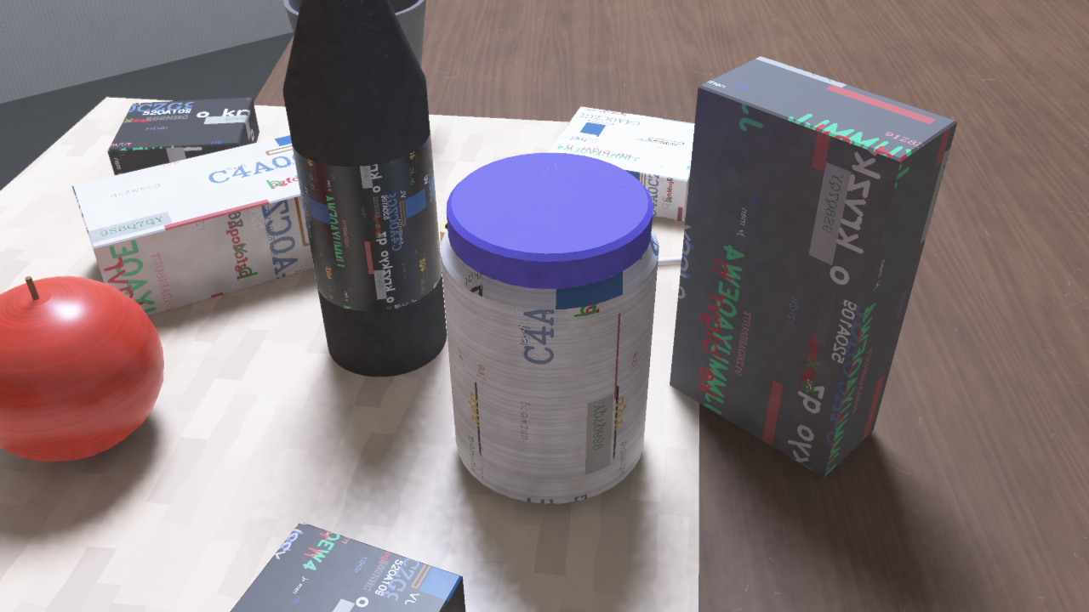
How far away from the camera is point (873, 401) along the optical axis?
423 mm

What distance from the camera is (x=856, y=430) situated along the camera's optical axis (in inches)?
16.65

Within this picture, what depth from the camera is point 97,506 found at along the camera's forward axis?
409 mm

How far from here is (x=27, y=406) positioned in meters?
0.39

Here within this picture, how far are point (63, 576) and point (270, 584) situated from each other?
0.10m

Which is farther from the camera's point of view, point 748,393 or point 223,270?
point 223,270

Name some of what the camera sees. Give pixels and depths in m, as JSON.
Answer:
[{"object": "box", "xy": [801, 253], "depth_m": 0.375}]

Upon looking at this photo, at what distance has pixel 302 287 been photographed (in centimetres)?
53.3

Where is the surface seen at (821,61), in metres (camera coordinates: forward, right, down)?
(0.777, 0.220, -0.194)

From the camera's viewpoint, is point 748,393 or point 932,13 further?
point 932,13

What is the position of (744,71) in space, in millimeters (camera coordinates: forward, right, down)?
(385, 78, -92)

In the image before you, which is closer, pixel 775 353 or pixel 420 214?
pixel 775 353

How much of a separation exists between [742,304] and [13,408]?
29.5cm

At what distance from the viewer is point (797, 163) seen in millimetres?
358

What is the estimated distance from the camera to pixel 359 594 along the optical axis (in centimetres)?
33.7

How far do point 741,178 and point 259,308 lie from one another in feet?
0.89

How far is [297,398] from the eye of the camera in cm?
46.2

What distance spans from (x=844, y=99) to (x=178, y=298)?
34.7 centimetres
